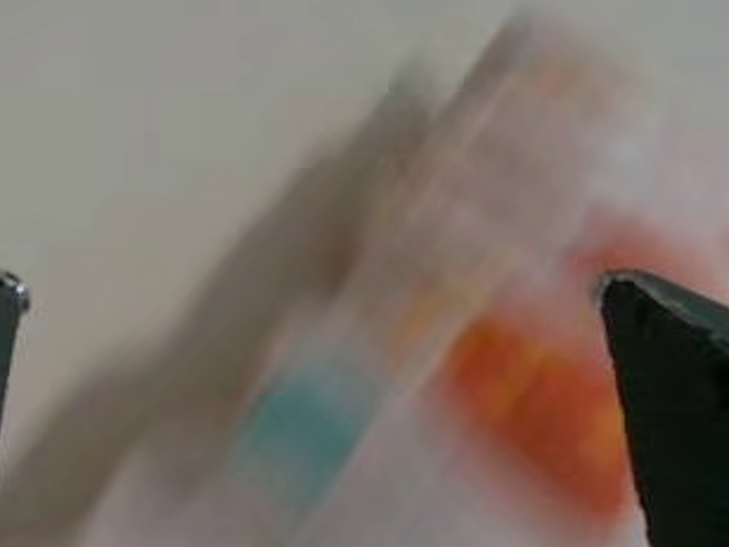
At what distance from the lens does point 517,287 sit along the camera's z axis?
0.361 m

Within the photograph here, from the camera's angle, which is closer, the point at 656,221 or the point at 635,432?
the point at 635,432

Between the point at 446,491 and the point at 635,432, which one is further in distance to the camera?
the point at 446,491

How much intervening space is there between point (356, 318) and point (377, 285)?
1.6 cm

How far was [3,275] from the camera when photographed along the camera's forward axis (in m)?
0.107

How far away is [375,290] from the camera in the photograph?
0.384 m

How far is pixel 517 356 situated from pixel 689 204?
0.429 feet

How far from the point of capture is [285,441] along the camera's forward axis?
35.2 cm

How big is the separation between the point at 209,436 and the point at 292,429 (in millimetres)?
33

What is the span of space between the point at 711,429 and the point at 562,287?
0.272 metres

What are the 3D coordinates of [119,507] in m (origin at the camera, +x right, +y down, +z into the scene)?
(-0.074, 0.071, 0.291)

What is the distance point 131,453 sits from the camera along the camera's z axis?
31.1 cm

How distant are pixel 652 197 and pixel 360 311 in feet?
0.425

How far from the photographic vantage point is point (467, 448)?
0.360m

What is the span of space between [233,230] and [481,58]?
12.8 cm

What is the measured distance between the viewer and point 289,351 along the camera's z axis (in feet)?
1.258

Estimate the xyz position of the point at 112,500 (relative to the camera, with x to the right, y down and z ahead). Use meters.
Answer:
(-0.077, 0.069, 0.292)

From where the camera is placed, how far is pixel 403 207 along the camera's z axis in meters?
0.388

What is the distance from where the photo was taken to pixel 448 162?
0.382 metres

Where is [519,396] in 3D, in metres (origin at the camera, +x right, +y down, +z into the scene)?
(0.054, 0.043, 0.356)
